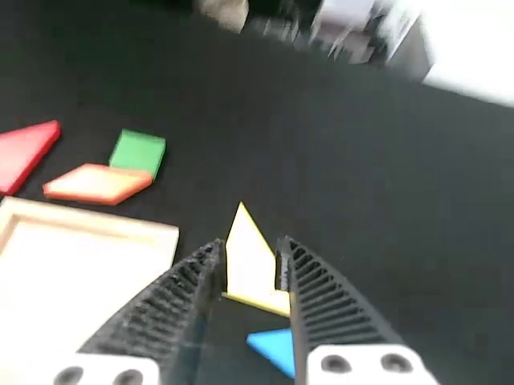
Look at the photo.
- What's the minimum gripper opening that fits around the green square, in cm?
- 3.7 cm
